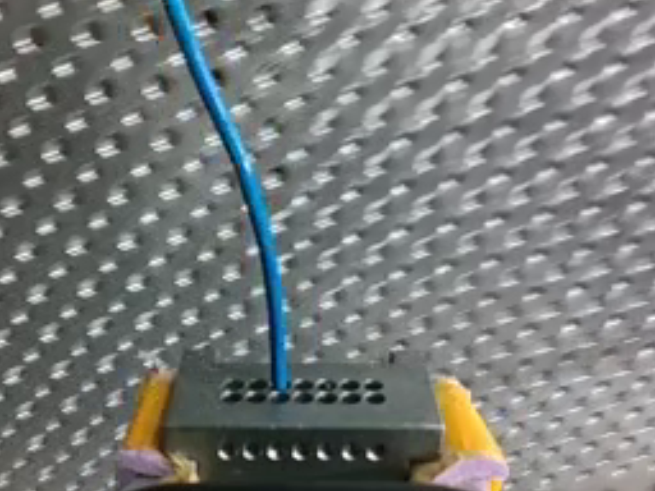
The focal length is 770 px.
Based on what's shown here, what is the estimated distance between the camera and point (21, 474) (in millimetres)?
356

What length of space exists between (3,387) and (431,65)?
0.739ft

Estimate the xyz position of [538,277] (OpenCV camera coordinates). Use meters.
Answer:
(0.092, 0.014, 0.342)

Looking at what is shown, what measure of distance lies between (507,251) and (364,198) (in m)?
0.07

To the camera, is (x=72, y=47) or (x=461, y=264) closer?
(x=72, y=47)

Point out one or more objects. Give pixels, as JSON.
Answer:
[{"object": "connector", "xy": [305, 420]}]

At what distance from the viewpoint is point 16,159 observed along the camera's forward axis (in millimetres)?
283

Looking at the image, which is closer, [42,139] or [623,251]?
[42,139]

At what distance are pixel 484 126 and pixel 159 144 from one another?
12.5cm

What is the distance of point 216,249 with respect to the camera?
31.6cm

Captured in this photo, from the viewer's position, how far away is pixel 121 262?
0.31 meters

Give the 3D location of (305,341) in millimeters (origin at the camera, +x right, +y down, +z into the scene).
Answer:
(-10, 43, 342)

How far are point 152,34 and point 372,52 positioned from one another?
0.08 m

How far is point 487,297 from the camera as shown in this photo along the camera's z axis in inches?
13.64

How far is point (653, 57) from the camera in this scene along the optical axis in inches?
11.78

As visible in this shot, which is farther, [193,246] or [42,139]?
[193,246]

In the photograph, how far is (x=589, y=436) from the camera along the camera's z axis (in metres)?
0.40

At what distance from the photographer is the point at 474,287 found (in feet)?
1.12
